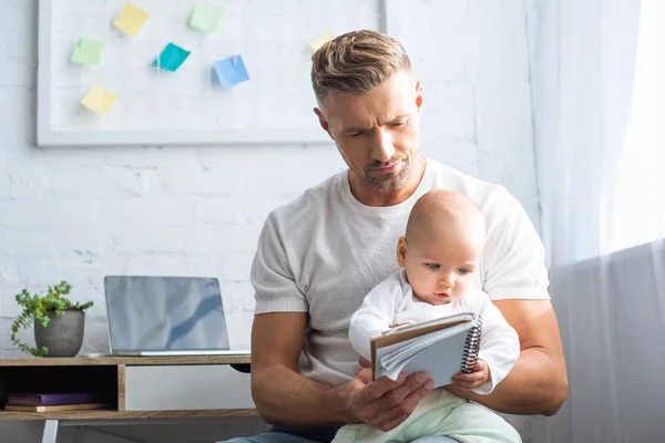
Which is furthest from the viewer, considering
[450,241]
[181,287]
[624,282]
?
[181,287]

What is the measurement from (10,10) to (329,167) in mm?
1109

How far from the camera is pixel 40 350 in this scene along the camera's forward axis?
240cm

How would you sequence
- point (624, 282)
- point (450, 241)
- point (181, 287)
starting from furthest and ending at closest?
point (181, 287) > point (624, 282) > point (450, 241)

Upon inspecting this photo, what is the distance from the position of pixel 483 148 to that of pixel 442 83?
243mm

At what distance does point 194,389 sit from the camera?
2.31m

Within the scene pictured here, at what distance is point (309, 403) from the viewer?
5.17 ft

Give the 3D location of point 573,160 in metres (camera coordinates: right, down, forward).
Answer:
(0.63, -0.16, 2.36)

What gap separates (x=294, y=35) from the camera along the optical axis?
2787 millimetres

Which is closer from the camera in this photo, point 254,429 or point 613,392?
point 613,392

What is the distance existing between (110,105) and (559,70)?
1.34 metres

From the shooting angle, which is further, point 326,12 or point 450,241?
point 326,12

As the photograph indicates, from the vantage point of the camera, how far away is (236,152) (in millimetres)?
2754

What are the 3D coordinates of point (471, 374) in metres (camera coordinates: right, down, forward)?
(0.20, 0.22, 1.29)

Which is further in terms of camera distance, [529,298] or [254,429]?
[254,429]

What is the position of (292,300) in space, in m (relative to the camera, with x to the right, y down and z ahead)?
(-0.08, 0.15, 1.72)

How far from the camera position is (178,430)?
273cm

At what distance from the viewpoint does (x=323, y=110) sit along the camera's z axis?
67.6 inches

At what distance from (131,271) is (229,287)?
0.98 ft

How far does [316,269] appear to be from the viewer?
5.62 feet

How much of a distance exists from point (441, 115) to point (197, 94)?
0.76m

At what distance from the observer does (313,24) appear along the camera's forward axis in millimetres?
2791

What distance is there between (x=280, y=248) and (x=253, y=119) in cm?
108
